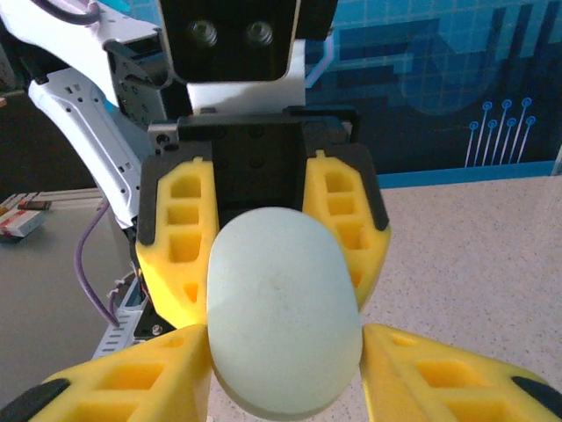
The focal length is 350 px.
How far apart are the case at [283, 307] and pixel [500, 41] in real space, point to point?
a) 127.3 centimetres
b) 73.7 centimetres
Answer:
b
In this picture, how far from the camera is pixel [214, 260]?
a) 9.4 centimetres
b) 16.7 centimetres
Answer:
a
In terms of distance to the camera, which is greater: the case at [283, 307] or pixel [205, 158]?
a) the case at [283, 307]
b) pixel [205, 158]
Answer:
b
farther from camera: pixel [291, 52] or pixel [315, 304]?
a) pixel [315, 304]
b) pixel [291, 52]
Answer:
b
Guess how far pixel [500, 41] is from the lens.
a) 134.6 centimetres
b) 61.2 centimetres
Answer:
b
